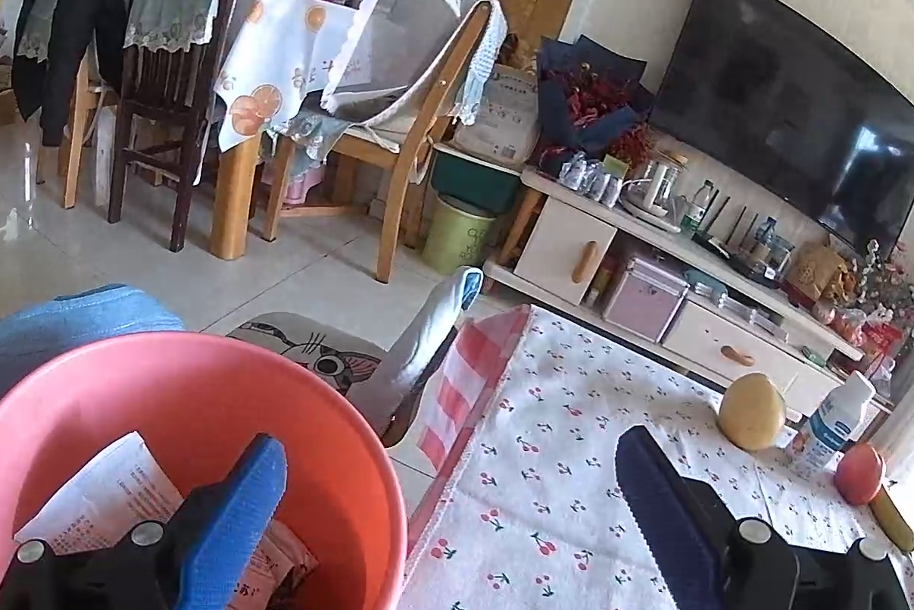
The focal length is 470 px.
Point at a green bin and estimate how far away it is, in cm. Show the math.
Pixel: (458, 231)
Edge pixels: (429, 230), (483, 246)
Apparent size = sqrt((483 - 429)^2 + (246 - 230)^2) = 56 px
Real size ≈ 19.5 cm
Distance from the camera = focal length * real size / apparent size = 470 * 19.5 / 56 = 163.7 cm
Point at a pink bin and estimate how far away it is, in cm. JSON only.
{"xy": [198, 395], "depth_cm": 24.3}
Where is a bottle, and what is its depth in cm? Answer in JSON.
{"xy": [825, 433], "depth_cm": 37.9}
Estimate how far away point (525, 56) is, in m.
1.49
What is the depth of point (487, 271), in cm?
153.3
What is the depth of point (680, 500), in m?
0.08
